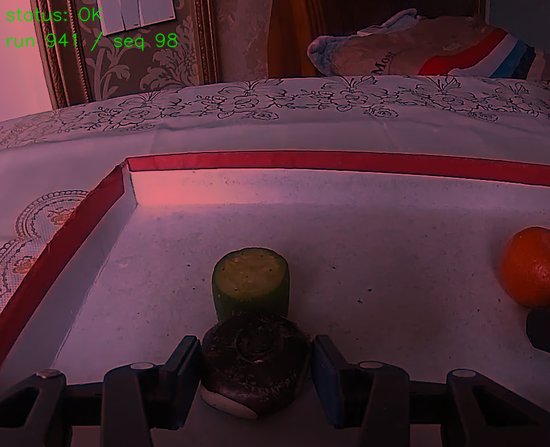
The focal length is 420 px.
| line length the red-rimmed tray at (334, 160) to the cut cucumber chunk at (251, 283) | 11 cm |
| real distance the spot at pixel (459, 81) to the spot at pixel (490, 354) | 47 cm |
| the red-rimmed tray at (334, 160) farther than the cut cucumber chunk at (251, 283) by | 8 cm |
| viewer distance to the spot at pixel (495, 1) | 281 cm |
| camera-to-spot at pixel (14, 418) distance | 7 cm |
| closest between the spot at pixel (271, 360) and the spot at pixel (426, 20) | The spot at pixel (271, 360) |
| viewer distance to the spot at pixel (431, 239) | 24 cm |
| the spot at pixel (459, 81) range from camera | 53 cm |
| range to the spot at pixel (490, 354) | 17 cm |
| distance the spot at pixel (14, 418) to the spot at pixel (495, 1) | 381 cm |
